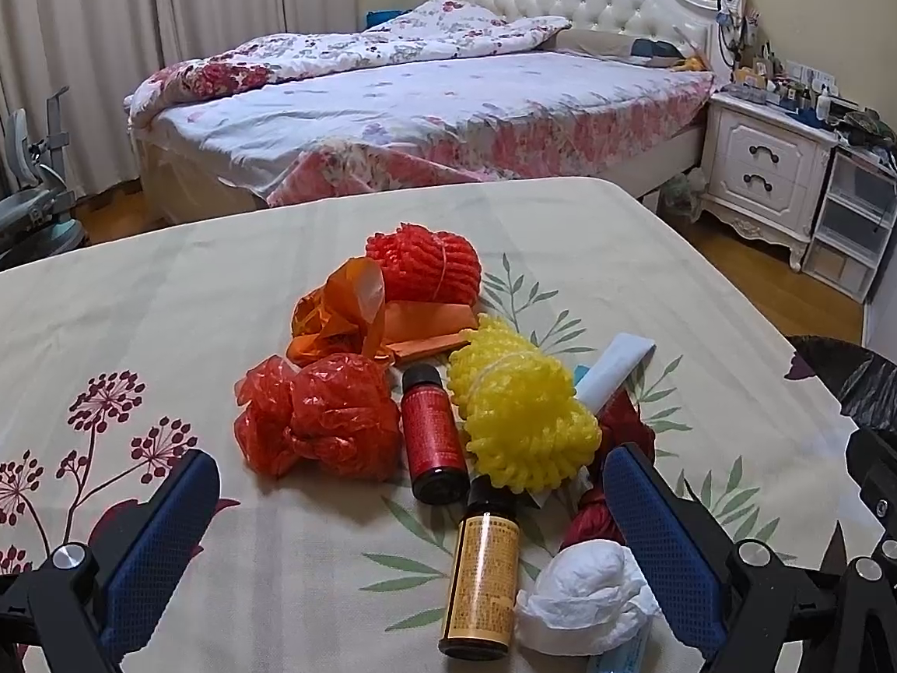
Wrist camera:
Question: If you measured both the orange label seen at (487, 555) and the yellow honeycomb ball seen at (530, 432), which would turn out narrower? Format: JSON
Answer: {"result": "orange label"}

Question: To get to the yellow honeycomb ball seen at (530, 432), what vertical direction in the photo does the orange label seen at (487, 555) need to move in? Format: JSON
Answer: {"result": "up"}

